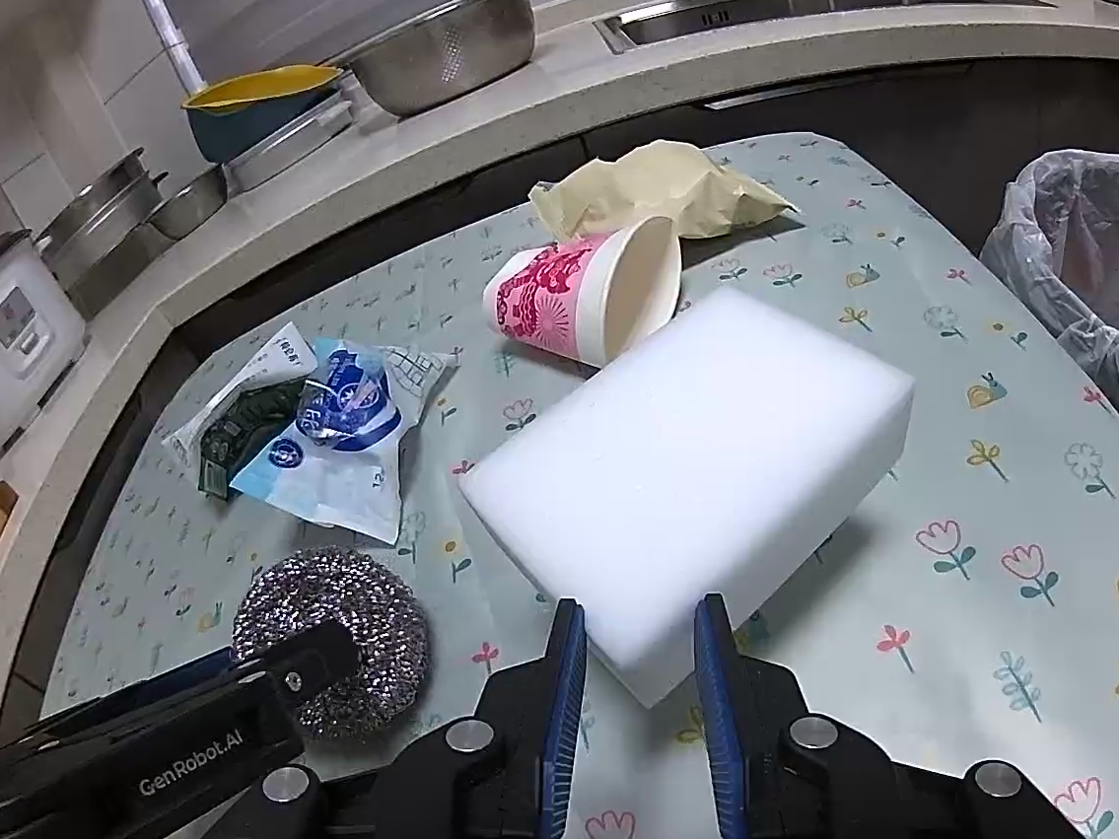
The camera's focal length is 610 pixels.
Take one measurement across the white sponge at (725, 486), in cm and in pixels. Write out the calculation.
Real size ≈ 7.1 cm
Edges: (610, 365), (800, 565)
Size in the image = √((800 − 610)² + (565 − 365)²) = 276 px
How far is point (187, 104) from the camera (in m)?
0.62
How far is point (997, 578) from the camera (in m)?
0.17
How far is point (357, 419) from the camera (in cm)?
25.6
